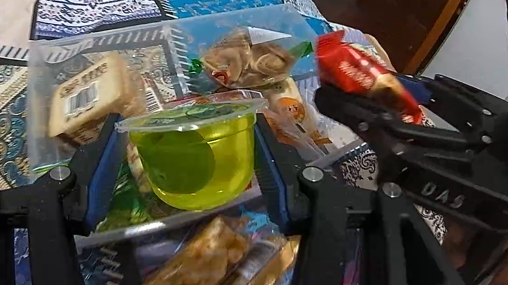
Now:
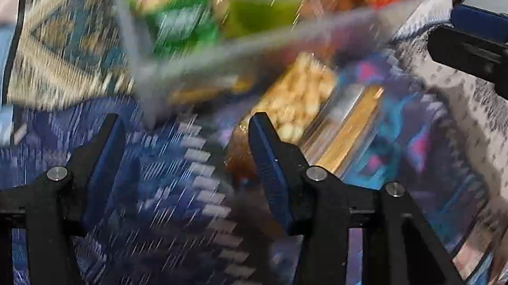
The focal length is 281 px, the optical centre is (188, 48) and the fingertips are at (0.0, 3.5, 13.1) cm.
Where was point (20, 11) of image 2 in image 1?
out of view
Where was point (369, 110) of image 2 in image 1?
[286, 262]
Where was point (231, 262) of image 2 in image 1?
out of view
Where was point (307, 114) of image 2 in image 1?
[212, 279]
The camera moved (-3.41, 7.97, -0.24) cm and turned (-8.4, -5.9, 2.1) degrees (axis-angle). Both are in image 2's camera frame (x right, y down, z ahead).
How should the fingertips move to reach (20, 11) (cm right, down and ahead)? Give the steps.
Same point in image 1: out of view, so can't triangulate
Depth: about 25.1 cm
Right of the camera: about -17.3 cm
Down from the camera: about -3.9 cm
From the fingertips = (right, down, depth) - fingertips = (-17.3, -3.9, 25.1) - (0.0, 3.5, 13.1) = (-17.3, -7.4, 12.0) cm
If I closed now, would that point be between the fingertips? no
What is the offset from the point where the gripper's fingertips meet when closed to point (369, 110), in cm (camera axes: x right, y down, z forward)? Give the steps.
Same point in image 1: (286, 262)
Lens distortion: too large to triangulate
Depth: about 14.5 cm
Right of the camera: about 11.3 cm
Down from the camera: about 3.8 cm
From the fingertips = (right, down, depth) - fingertips = (11.3, 3.8, 14.5) - (0.0, 3.5, 13.1) = (11.3, 0.3, 1.4) cm
If I closed now, would that point be between the fingertips? no
